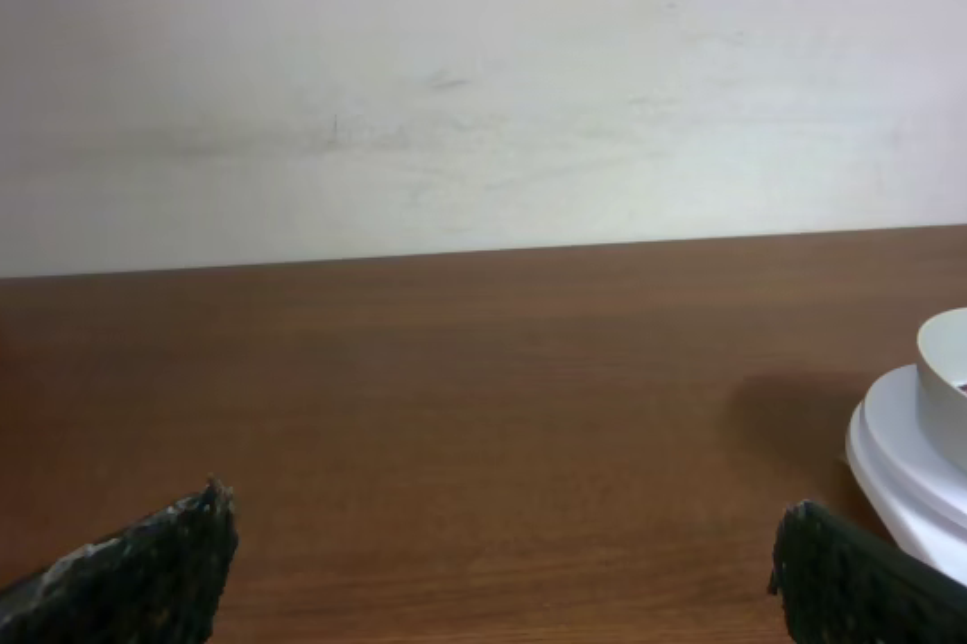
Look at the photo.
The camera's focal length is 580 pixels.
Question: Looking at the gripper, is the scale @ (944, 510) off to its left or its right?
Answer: I'd say right.

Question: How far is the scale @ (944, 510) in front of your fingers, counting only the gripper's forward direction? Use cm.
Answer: About 12.9 centimeters, forward only.

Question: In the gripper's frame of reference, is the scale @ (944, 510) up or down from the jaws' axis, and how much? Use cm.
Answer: Move the gripper 12.1 centimeters down.

